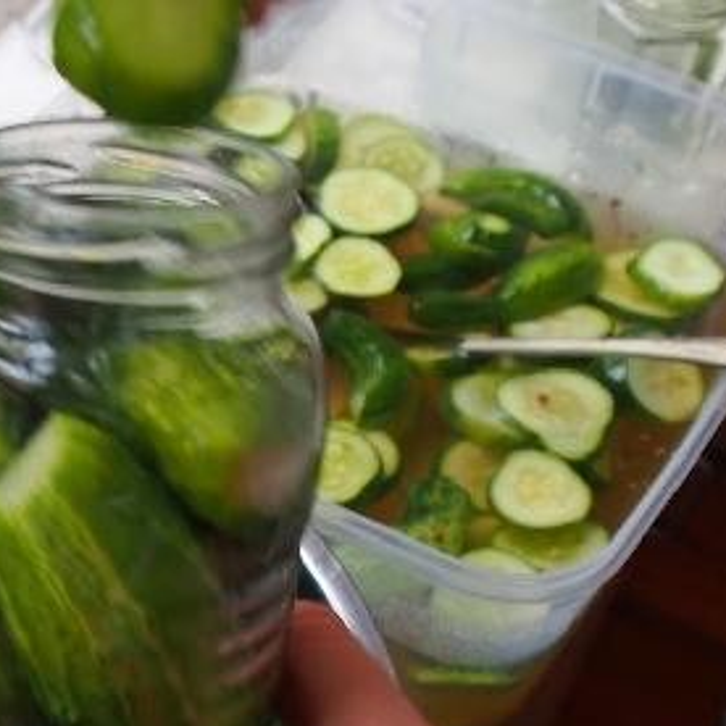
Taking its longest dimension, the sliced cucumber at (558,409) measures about 4.0 cm.
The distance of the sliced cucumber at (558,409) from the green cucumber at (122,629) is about 35.7 cm.
